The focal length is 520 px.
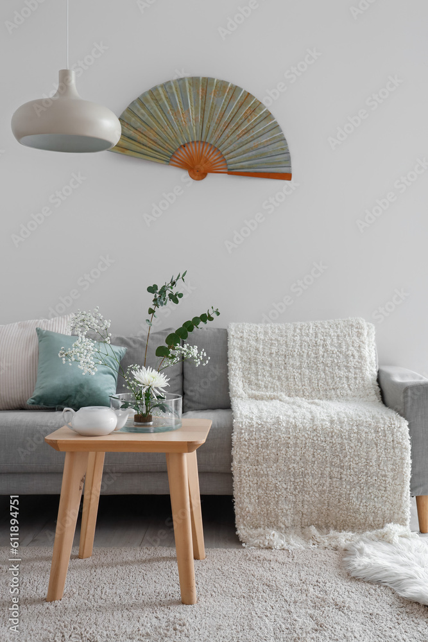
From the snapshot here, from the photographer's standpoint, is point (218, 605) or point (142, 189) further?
point (142, 189)

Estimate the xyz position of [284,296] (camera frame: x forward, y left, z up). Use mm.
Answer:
(2883, -392, 134)

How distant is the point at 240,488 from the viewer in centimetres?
202

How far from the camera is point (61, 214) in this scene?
2893 millimetres

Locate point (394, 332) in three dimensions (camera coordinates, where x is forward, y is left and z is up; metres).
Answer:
(2.86, -1.00, -0.07)

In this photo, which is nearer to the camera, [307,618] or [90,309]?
[307,618]

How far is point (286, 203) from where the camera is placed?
2873 millimetres

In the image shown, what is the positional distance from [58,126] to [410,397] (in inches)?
64.2

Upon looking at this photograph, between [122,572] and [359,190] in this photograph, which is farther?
[359,190]

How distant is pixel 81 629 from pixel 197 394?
1.25 meters

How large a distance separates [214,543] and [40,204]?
2.00m

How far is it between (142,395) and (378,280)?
5.57 ft

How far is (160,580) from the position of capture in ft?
5.49

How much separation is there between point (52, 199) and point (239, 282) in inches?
44.8

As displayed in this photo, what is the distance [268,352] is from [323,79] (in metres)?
1.54

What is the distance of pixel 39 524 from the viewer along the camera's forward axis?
2139 millimetres

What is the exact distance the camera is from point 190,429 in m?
1.70

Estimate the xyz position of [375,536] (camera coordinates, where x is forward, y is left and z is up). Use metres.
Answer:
(1.95, -0.61, -0.81)

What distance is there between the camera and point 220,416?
2242 mm

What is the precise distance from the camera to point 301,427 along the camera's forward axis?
80.0 inches

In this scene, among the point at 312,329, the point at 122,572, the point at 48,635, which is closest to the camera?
the point at 48,635

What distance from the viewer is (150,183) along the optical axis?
2.88 metres

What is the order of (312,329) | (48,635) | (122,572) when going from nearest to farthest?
(48,635) < (122,572) < (312,329)
